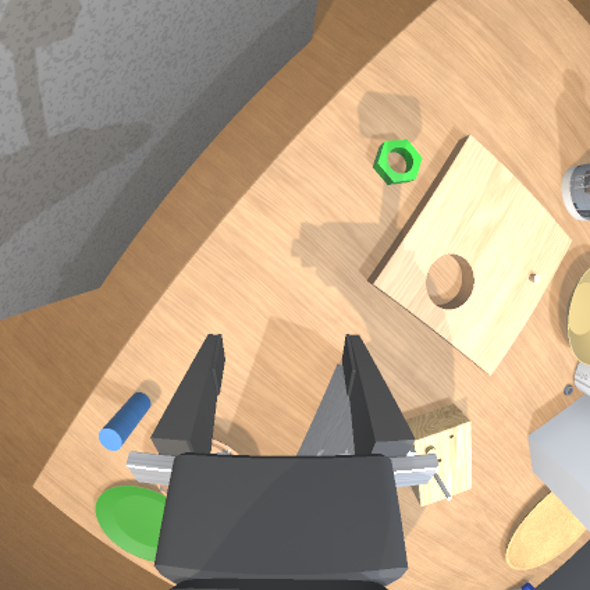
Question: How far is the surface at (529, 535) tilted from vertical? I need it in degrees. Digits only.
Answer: 89

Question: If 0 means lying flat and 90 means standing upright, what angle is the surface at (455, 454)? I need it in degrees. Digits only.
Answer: 0

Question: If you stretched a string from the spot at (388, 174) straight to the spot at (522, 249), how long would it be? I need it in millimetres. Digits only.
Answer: 158

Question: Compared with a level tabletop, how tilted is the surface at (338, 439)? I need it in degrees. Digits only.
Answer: 90

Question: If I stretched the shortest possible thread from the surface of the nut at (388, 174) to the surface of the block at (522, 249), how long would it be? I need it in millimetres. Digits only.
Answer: 20

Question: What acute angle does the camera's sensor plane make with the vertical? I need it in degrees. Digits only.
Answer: 81

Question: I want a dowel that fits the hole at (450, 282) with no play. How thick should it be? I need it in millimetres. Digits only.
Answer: 52

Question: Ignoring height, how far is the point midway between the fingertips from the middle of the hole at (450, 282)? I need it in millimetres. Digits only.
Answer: 157

